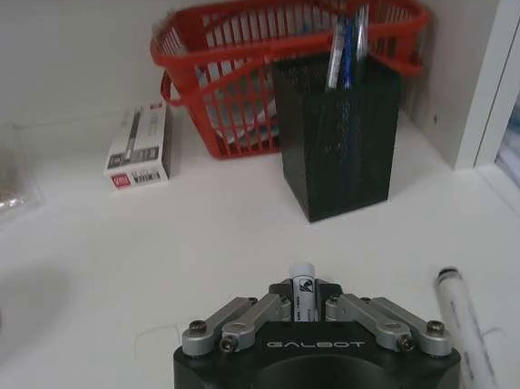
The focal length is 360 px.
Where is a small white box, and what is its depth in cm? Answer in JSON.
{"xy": [141, 146], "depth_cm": 36.7}
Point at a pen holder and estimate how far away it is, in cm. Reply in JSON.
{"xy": [340, 143], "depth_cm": 24.9}
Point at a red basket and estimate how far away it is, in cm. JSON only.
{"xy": [238, 80], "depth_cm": 29.7}
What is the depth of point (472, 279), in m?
0.237
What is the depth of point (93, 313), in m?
0.244
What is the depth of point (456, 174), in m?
0.318
